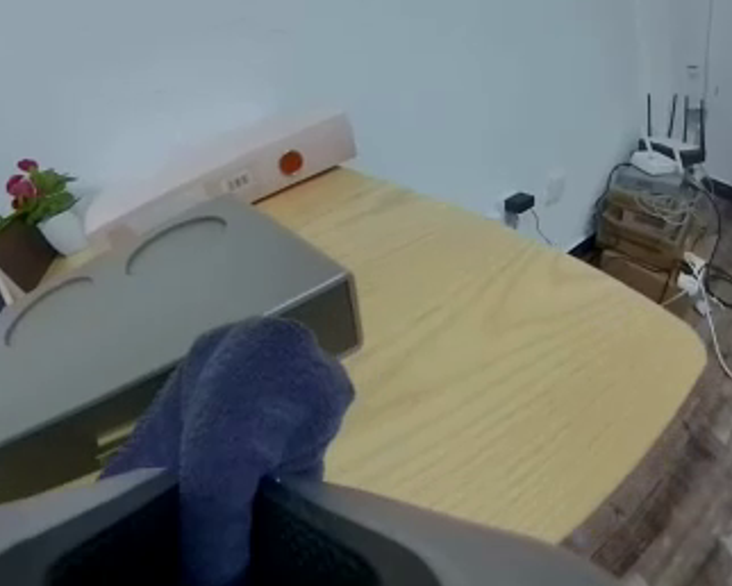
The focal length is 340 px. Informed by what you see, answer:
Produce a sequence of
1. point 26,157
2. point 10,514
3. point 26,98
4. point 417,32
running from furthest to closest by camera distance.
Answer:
point 417,32
point 26,157
point 26,98
point 10,514

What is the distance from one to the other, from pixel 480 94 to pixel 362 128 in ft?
1.102

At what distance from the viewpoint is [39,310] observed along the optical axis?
0.172m

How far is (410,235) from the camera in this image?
0.270m

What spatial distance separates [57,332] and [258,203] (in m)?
0.265

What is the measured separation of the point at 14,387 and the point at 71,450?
0.175 ft

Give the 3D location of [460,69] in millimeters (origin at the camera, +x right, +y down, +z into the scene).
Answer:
(234, -474, 722)

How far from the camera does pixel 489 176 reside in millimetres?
910

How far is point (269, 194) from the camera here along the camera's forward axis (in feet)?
1.218

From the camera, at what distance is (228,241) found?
7.89 inches

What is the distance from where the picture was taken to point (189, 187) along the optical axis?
12.14 inches

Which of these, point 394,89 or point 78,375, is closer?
point 78,375

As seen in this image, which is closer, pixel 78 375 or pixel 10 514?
pixel 10 514

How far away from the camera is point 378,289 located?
224 mm

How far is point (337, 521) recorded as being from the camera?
7.1cm

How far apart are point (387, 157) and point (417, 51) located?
22.4 centimetres

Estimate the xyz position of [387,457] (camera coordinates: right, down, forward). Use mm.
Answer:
(12, 66, 137)

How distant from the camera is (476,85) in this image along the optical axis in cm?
76.3

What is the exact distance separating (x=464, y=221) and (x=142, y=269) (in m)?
0.239

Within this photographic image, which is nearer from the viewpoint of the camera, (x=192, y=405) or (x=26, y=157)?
(x=192, y=405)

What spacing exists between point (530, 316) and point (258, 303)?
142 mm

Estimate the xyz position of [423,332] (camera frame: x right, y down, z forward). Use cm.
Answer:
(3.1, 2.1, 19.1)

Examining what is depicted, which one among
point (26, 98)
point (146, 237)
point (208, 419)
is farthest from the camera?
point (26, 98)
